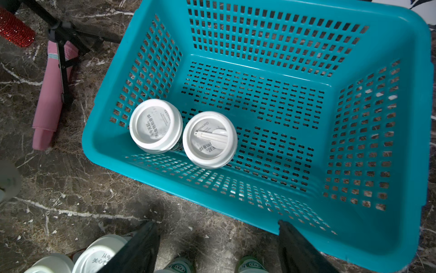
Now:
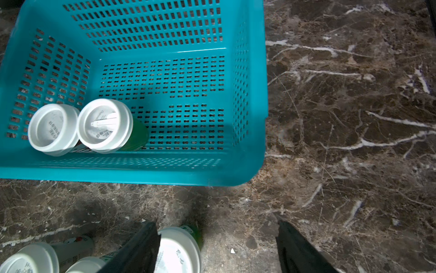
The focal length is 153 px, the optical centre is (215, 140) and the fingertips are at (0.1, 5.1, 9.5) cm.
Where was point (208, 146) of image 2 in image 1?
[289, 183]
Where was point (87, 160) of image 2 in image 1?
[171, 163]
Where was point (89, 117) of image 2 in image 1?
[194, 126]
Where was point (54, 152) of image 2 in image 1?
[150, 151]
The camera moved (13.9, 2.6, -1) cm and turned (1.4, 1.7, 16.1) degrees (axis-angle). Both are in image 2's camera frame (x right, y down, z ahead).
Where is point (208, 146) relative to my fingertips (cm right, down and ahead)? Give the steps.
Match in image 1: (289, 183)
Lens distortion: small
Corrected for the turn = (289, 183) rotated by (-1.4, -1.7, -16.1) degrees = (293, 165)
Parallax in x = 293 − 208 = 85 px
Pixels from centre = 293 − 215 = 78 px
Depth = (focal length × move right − pixels from centre × move ahead) ÷ parallax = (153 × 13.9 − 78 × (-1)) ÷ 85 = (2126.7 − (-78)) ÷ 85 = 2204.7 ÷ 85 = 25.9 cm
Right of the camera = (x − centre x) × depth ÷ focal length = (208 − 215) × 25.9 ÷ 153 = -1.2 cm
Down from the camera = (y − centre y) × depth ÷ focal length = (146 − 140) × 25.9 ÷ 153 = 1.0 cm
Offset = (right, down, depth) − fingertips = (-1.2, 1.0, 25.9) − (0.1, 5.1, 9.5) = (-1.3, -4.1, 16.4) cm
Between the fingers? no
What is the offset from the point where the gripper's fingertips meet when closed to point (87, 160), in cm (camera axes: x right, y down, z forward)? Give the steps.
Match in image 1: (171, 163)
Lens distortion: small
Corrected for the turn = (171, 163) rotated by (-1.4, -1.7, -16.1) degrees = (175, 179)
Parallax in x = 175 − 87 = 88 px
Pixels from centre = 175 − 215 = -40 px
Depth = (focal length × move right − pixels from centre × move ahead) ÷ parallax = (153 × 13.9 − (-40) × (-1)) ÷ 88 = (2126.7 − 40) ÷ 88 = 2086.7 ÷ 88 = 23.7 cm
Right of the camera ≈ -20.0 cm
Down from the camera ≈ 2.9 cm
Offset = (right, down, depth) − fingertips = (-20.0, 2.9, 23.7) − (0.1, 5.1, 9.5) = (-20.1, -2.2, 14.2) cm
Between the fingers? no
